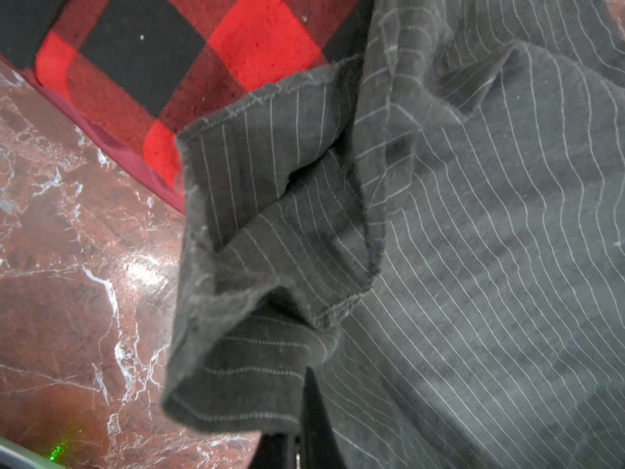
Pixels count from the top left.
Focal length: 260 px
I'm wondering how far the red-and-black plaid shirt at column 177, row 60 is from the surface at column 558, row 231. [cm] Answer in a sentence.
The real-world distance between the surface at column 558, row 231 and the red-and-black plaid shirt at column 177, row 60 is approximately 28 cm.
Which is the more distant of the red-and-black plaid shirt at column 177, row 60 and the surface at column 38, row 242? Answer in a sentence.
Seen from the camera, of the red-and-black plaid shirt at column 177, row 60 and the surface at column 38, row 242 the further one is the surface at column 38, row 242.
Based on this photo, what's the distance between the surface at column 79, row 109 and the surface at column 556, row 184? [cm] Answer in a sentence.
The distance from the surface at column 79, row 109 to the surface at column 556, row 184 is 29 cm.
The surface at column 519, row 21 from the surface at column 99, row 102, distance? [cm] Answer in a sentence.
Measured in 3D, the distance from the surface at column 519, row 21 to the surface at column 99, row 102 is 26 cm.
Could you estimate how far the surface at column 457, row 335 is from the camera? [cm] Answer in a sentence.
The distance between the camera and the surface at column 457, row 335 comes out to 21 cm.
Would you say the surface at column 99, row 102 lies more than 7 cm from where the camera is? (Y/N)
Y
